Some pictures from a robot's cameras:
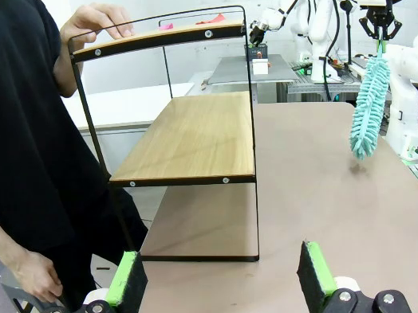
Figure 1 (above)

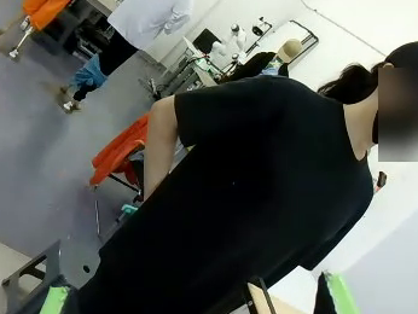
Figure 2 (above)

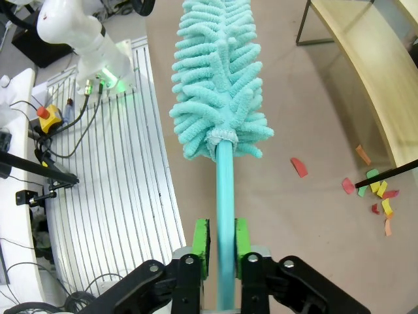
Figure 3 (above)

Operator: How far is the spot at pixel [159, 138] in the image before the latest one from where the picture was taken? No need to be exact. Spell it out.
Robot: Thirty-six inches.
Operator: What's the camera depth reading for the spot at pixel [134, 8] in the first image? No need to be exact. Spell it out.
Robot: One hundred four inches.
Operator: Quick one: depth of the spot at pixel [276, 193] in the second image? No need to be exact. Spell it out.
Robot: Thirty-three inches.
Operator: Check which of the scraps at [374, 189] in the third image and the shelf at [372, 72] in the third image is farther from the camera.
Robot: The scraps.
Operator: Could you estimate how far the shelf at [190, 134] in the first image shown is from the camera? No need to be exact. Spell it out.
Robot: Nineteen inches.
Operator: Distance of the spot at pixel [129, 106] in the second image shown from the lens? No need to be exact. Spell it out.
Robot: One hundred seventy-six inches.
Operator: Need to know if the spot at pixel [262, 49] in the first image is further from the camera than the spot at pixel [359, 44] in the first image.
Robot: No.
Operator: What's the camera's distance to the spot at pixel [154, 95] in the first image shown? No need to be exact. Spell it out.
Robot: Fifty-six inches.
